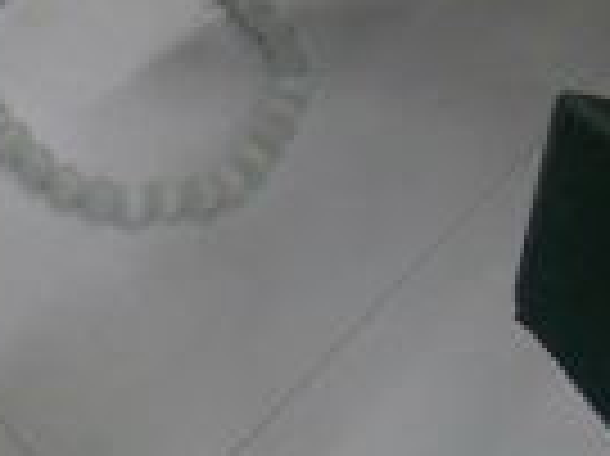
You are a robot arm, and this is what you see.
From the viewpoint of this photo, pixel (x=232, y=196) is 16.6 cm away.
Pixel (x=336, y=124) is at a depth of 18.0 cm.
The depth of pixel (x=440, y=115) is 18.7 cm.
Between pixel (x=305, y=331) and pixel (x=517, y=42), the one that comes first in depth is pixel (x=305, y=331).
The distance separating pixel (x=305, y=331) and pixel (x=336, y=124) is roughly 4.2 cm.
